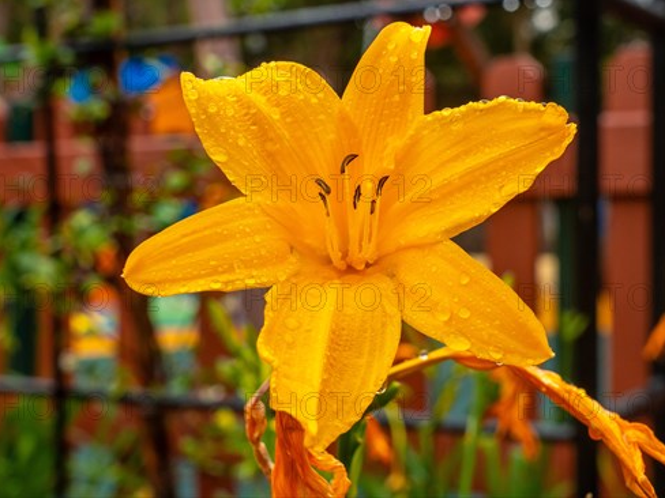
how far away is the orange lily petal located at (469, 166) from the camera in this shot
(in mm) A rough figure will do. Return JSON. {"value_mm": 384}
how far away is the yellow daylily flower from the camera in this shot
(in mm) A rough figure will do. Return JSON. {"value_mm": 385}
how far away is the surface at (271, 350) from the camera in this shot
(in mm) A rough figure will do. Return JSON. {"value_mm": 356}
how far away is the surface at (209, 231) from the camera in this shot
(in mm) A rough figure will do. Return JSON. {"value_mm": 387}
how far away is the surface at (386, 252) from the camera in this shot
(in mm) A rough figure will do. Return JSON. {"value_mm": 390}
